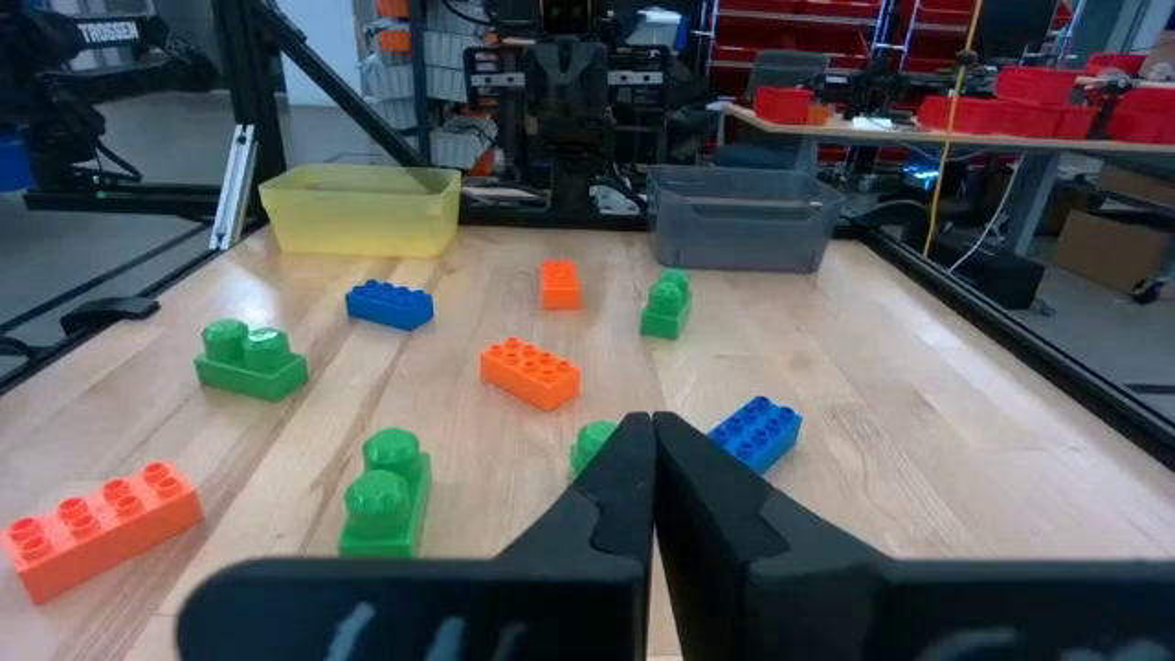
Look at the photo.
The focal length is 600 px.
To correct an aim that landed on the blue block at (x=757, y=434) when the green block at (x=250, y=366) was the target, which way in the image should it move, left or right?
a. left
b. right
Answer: a.
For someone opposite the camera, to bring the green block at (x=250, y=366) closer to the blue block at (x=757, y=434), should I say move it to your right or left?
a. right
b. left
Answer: b.
